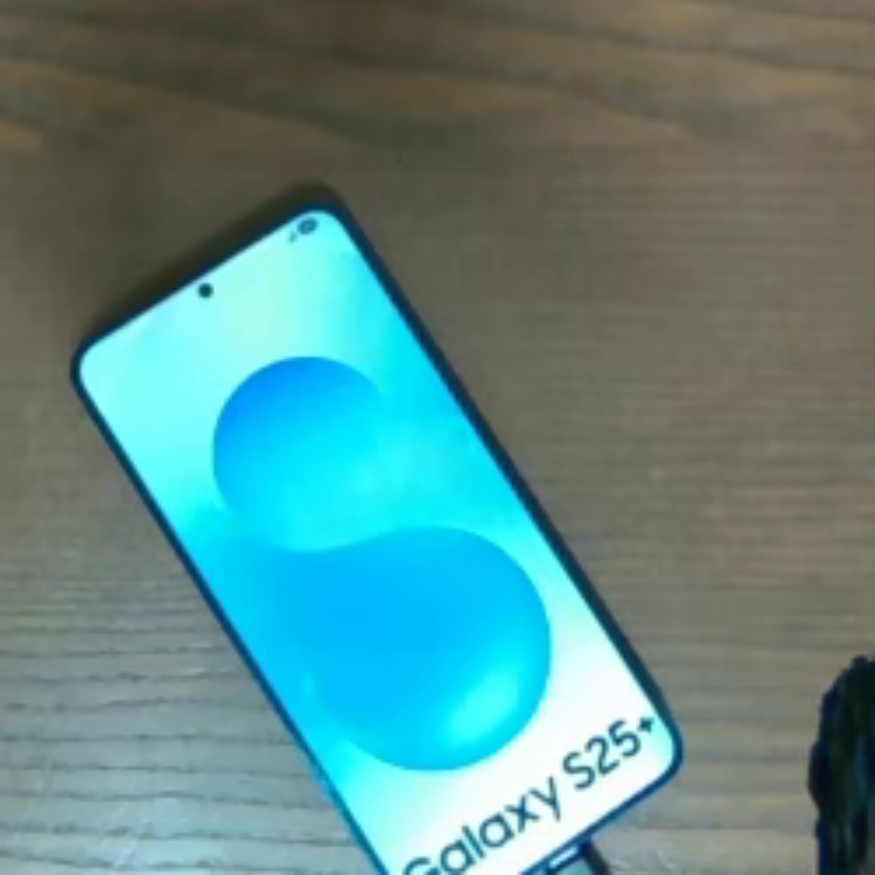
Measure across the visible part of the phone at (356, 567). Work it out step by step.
Physical size ≈ 7.3 cm
Edges: (239, 644), (509, 469)
Apparent size = √((509 − 239)² + (644 − 469)²) = 322 px
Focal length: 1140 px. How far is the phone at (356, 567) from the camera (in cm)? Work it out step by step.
Distance from the camera = focal length × physical size ÷ apparent size = 1140 × 7.3 ÷ 322 = 25.8 cm
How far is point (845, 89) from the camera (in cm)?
29.0
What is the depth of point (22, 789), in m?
0.259
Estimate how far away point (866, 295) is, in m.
0.284
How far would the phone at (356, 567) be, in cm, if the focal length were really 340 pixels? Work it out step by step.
Distance from the camera = focal length × physical size ÷ apparent size = 340 × 7.3 ÷ 322 = 7.7 cm
